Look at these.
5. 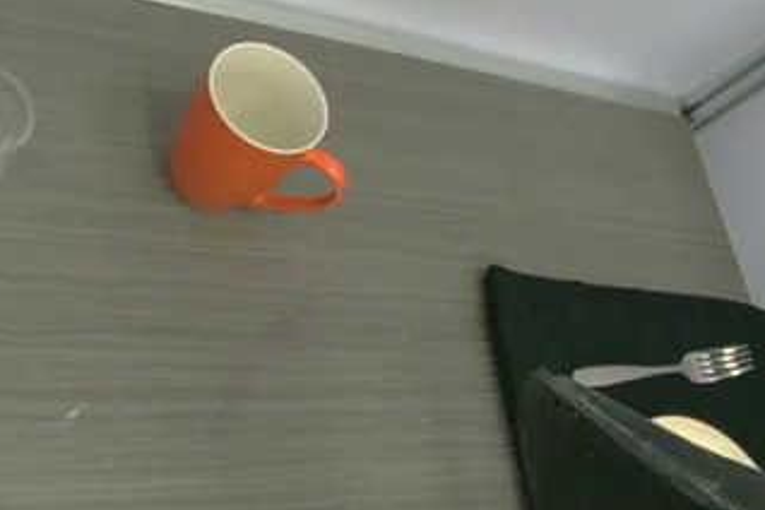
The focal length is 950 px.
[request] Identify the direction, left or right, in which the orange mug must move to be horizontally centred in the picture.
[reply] right
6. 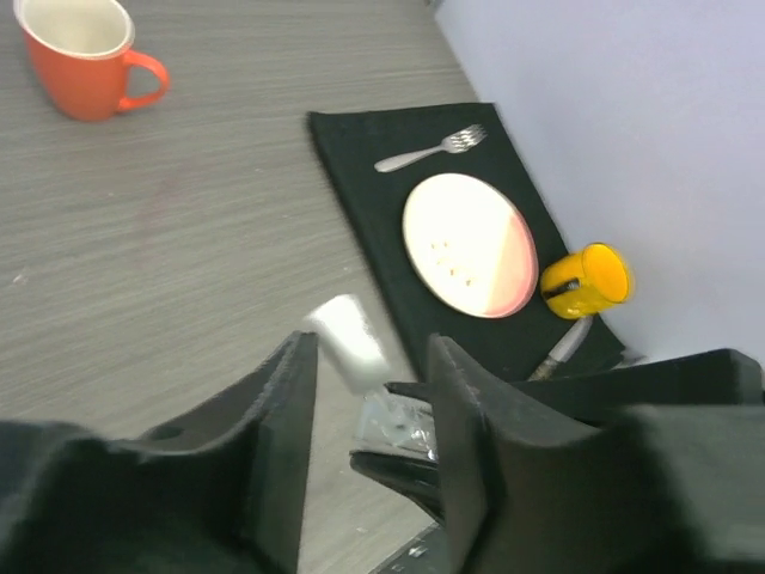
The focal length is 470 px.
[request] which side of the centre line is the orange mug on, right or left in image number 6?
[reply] left
